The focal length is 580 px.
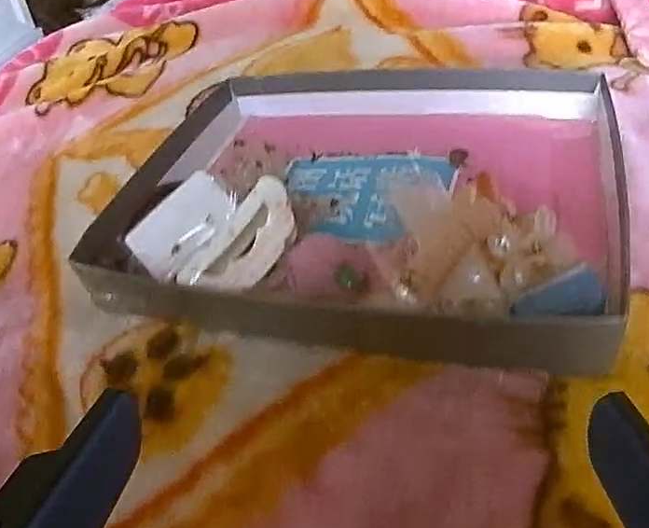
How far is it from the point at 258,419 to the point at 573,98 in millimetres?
303

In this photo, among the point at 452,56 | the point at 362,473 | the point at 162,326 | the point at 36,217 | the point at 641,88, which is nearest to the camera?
the point at 362,473

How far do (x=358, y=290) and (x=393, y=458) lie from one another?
8.5 cm

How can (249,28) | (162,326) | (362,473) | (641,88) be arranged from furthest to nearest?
(249,28)
(641,88)
(162,326)
(362,473)

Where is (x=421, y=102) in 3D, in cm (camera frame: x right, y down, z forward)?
(7.2, -12.2, 41.6)

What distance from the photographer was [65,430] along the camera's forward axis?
272 millimetres

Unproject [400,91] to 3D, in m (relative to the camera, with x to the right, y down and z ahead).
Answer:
(0.057, -0.130, 0.419)

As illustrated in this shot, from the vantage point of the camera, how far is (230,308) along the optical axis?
0.283 m

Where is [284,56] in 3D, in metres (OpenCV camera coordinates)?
(-0.043, -0.213, 0.563)

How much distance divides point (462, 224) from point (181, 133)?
245mm

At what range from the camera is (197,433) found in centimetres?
25.4

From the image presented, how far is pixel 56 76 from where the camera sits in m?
0.636

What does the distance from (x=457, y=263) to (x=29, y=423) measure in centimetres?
24.2

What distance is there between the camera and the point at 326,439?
9.50 inches

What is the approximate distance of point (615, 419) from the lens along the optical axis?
95 mm

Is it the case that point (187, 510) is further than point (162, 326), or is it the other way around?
point (162, 326)

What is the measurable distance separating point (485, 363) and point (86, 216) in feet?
1.050

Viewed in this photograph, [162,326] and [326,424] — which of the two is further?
[162,326]

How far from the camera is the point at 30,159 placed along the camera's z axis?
0.513 metres

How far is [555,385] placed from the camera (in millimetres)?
237

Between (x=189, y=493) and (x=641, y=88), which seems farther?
(x=641, y=88)

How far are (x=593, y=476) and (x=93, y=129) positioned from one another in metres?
0.521

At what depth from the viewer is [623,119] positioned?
0.357 metres
